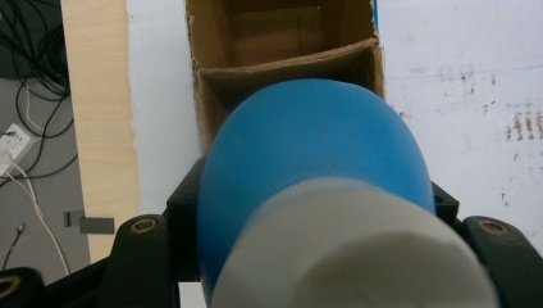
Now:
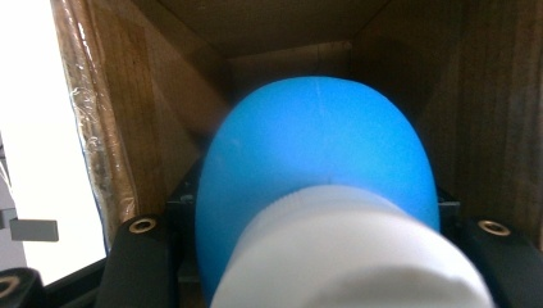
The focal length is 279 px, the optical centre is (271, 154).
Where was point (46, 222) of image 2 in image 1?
[106, 219]
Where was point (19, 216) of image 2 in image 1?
[86, 215]
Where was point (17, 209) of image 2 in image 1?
[84, 209]
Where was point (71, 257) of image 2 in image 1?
hidden
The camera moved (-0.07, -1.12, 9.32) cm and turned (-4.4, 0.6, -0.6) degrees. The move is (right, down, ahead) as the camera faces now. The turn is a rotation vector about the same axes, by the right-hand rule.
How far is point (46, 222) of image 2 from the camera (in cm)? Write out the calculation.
Match in image 1: (106, 219)
Lens distortion: small
Without the rotation = (106, 219) rotated by (4.4, -0.6, 0.6) degrees = (104, 195)
Parallax in x = 104 − 46 = 58 px
Pixels from centre = 104 − 271 = -167 px
Depth = (focal length × move right − pixels from centre × move ahead) / parallax = (279 × (-0.07) − (-167) × 9.32) / 58 = (-19.53 − (-1556.44)) / 58 = 1536.91 / 58 = 26.5 cm
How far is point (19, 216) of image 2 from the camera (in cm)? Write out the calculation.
Match in image 1: (86, 215)
Lens distortion: small
Without the rotation = (86, 215) rotated by (4.4, -0.6, 0.6) degrees = (84, 191)
Parallax in x = 84 − 19 = 65 px
Pixels from centre = 84 − 271 = -187 px
Depth = (focal length × move right − pixels from centre × move ahead) / parallax = (279 × (-0.07) − (-187) × 9.32) / 65 = (-19.53 − (-1742.84)) / 65 = 1723.31 / 65 = 26.5 cm
